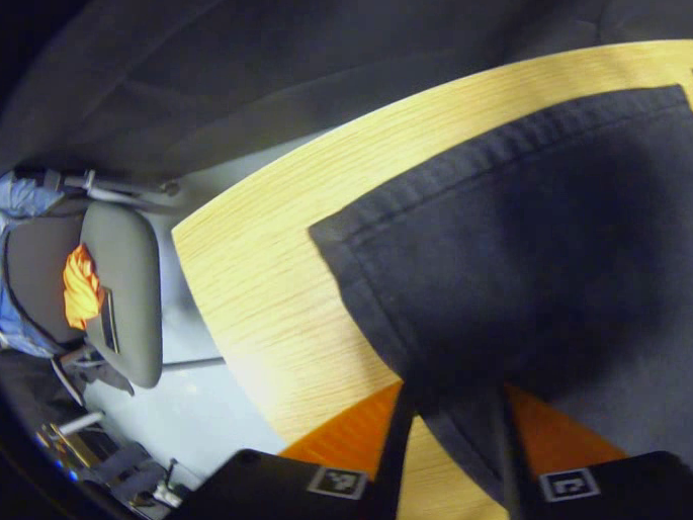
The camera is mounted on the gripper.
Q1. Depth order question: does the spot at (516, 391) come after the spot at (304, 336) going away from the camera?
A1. No

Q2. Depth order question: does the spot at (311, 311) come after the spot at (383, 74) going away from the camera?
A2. No

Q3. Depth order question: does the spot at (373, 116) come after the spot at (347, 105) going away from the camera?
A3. No

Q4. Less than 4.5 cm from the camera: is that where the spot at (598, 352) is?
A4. No

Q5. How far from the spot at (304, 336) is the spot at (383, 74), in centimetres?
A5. Approx. 72.6 cm

